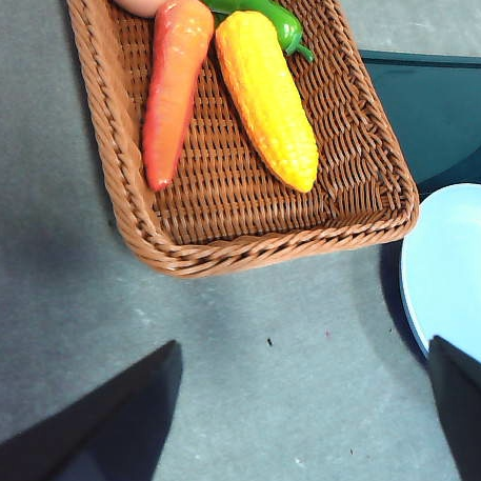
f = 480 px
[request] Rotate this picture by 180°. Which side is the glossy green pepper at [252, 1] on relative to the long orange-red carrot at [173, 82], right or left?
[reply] left
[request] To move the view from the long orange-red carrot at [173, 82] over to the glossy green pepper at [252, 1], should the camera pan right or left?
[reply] right
